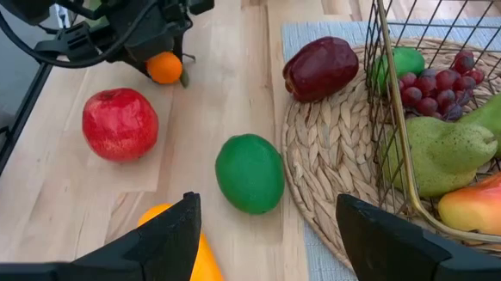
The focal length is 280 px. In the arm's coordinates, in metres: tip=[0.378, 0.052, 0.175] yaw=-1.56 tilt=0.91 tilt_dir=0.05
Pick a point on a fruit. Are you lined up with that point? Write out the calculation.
Fruit: pixel (164, 66)
Spot straight below the gripper: (267, 277)
Gap right in the image ≈ -0.122 m
Gap up in the image ≈ 0.244 m
Image right, in the arm's axes = (cos(yaw), sin(yaw)) = (cos(-1.56), sin(-1.56)) = (0.011, -1.000)
Image up, in the arm's axes = (-sin(yaw), cos(yaw)) = (1.000, 0.011)
Move = gap right × image right + gap up × image up = -0.122 × (0.011, -1.000) + 0.244 × (1.000, 0.011) = (0.243, 0.125) m
New position = tip + move = (0.378, 0.052) + (0.243, 0.125) = (0.621, 0.177) m
Length of the move = √(0.243² + 0.125²) = 0.273 m
Lined up (within 0.02 m)? 0.273 ≥ 0.02, so no
